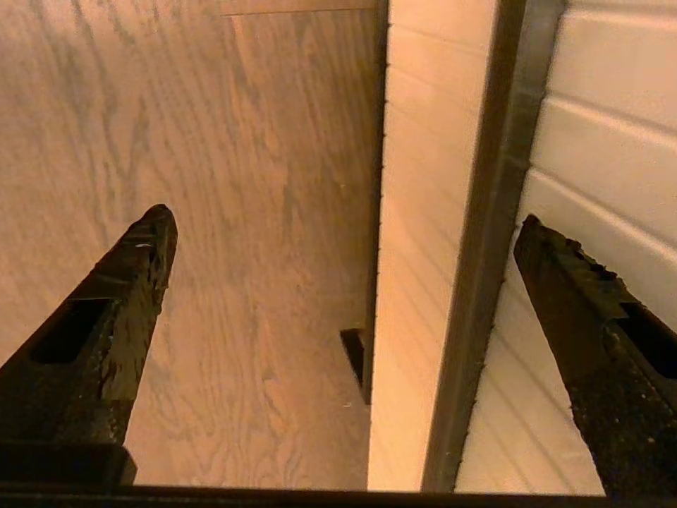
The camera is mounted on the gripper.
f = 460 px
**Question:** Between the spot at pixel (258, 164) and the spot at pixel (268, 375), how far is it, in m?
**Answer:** 0.250 m

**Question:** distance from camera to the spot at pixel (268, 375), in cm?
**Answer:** 50.9 cm or so.

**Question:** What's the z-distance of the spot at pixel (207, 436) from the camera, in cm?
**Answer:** About 53.3 cm.

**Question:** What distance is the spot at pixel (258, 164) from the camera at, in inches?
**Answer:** Roughly 15.0 in from the viewpoint.

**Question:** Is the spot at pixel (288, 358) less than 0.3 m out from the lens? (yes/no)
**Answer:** No.

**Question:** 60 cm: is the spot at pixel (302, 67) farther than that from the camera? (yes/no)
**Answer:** No.

